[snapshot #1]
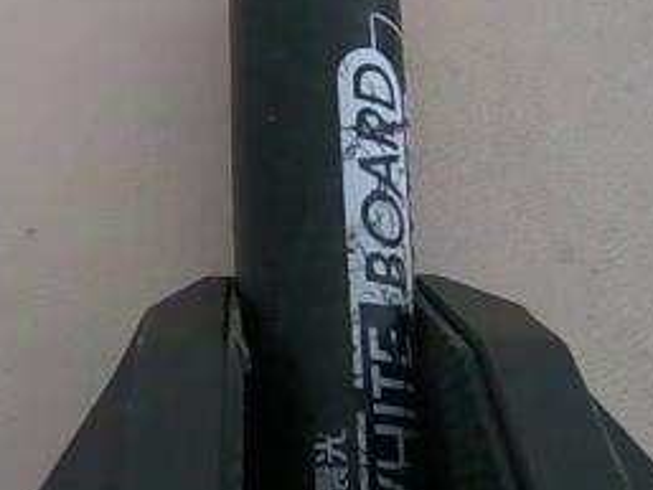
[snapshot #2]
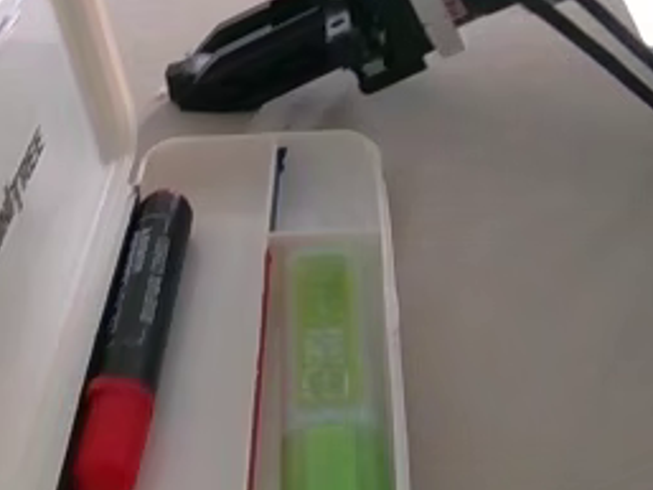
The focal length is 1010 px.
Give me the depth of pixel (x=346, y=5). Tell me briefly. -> About 38.8cm from the camera.
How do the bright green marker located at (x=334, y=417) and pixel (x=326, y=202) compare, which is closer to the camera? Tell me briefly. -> That would be the bright green marker located at (x=334, y=417).
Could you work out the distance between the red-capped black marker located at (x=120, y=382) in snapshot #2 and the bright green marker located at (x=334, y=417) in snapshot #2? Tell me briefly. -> Just about 6.1cm.
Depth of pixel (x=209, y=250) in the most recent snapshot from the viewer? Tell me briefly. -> Depth: 35.6cm.
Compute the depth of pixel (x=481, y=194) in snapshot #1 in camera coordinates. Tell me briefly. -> It's about 12.0cm away.
